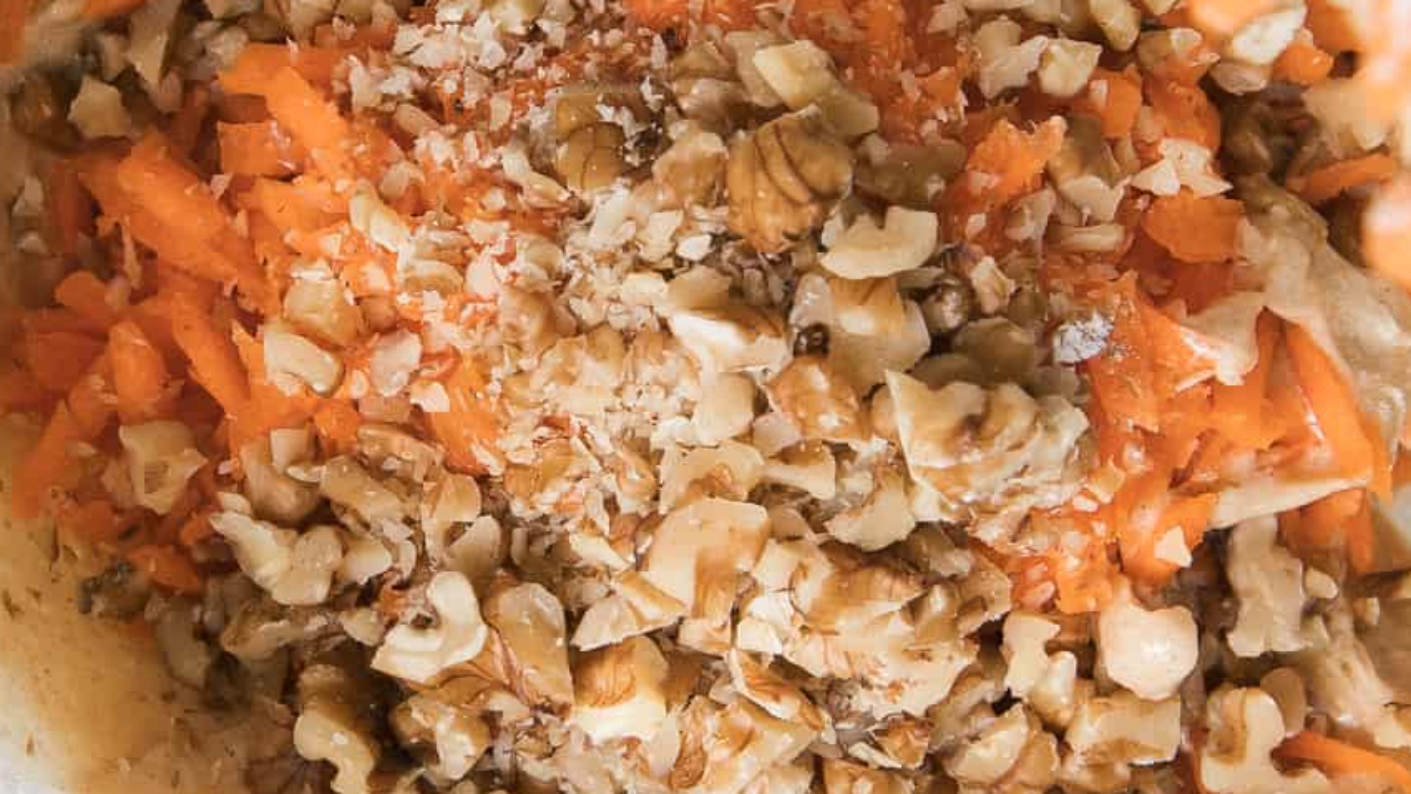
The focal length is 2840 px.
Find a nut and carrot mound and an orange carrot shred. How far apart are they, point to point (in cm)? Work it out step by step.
Nut and carrot mound: pixel (703, 168), depth ≈ 21.7 cm
Orange carrot shred: pixel (1338, 412), depth ≈ 22.6 cm
Difference in the image plane ≈ 5.5 cm
Depth difference = 22.6 - 21.7 = 0.9 cm
Straight-line distance = √(difference in the image plane² + depth difference²) = √(5.5² + 0.9²) = 5.6 cm
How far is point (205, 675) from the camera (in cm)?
23.8
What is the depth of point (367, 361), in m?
0.224
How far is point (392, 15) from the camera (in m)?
0.230
